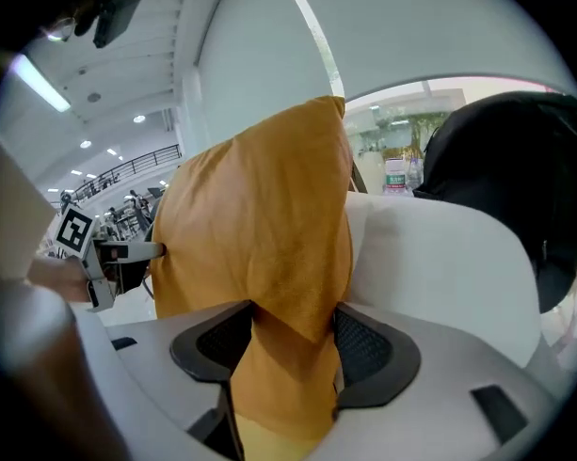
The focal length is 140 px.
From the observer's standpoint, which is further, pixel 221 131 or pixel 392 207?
pixel 221 131

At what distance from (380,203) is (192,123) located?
2213 millimetres

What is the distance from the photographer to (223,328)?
6.3cm

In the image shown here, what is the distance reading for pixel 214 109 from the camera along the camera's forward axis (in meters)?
1.102

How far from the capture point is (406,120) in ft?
1.127

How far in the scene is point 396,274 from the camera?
10.9 cm

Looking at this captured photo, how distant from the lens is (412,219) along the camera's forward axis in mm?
112

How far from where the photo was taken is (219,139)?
124.4cm

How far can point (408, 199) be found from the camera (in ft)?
0.418

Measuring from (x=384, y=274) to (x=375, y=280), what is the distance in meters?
0.012

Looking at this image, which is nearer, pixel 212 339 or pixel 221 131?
pixel 212 339

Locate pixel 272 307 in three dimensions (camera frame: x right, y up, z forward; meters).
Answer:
(-0.012, -0.055, 0.094)

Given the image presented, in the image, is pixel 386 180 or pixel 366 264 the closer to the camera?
pixel 366 264

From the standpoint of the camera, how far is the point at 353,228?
0.513 feet

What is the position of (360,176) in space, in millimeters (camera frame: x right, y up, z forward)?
(225, 170, 399)

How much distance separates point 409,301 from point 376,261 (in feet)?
0.165

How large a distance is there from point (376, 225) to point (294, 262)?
0.105 metres
